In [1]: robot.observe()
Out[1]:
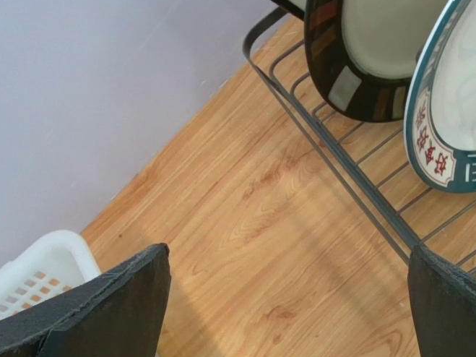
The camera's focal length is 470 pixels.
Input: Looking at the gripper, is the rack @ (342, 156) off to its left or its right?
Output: right
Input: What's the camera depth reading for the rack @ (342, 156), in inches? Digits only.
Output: 16.5
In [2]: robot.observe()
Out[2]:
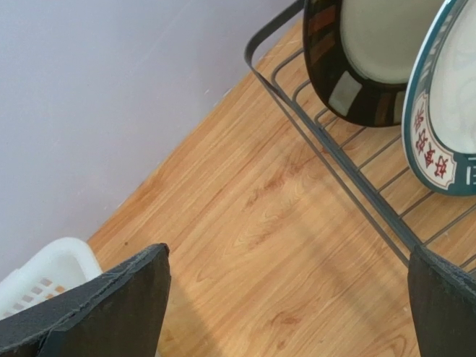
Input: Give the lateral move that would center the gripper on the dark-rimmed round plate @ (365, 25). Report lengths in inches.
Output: 1.9 to the right
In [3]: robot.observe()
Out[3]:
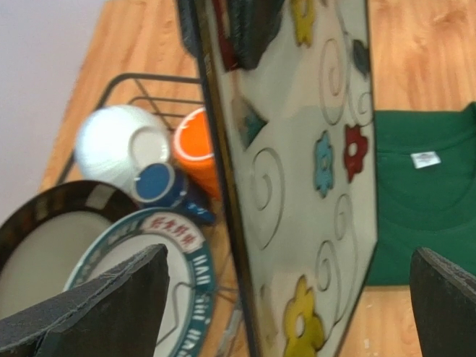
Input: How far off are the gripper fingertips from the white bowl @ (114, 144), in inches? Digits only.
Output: 16.9
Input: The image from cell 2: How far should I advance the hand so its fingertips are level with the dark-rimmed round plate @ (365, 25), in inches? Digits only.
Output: 8.2
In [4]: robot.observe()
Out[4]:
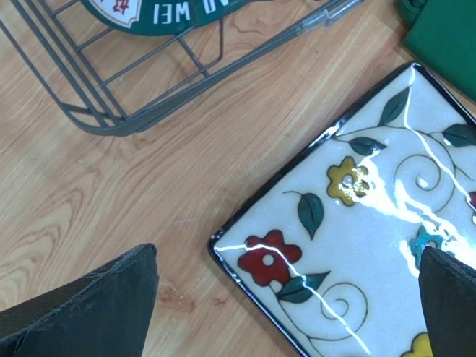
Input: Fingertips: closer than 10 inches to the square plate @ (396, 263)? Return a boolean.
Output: True
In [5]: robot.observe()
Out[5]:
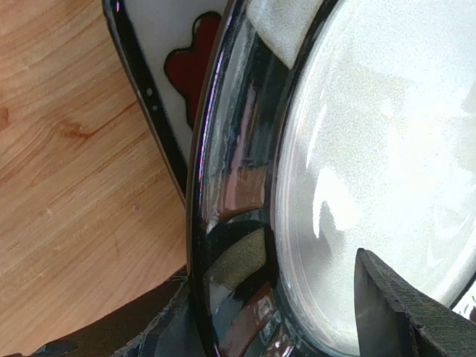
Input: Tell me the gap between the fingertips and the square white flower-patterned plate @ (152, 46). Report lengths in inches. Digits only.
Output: 2.9
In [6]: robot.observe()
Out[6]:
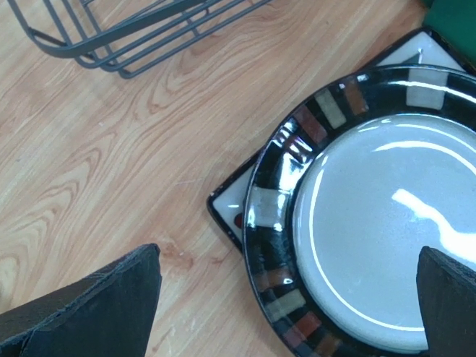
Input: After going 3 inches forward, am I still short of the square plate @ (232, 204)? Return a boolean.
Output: True
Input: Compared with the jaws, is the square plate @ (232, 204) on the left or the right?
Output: left
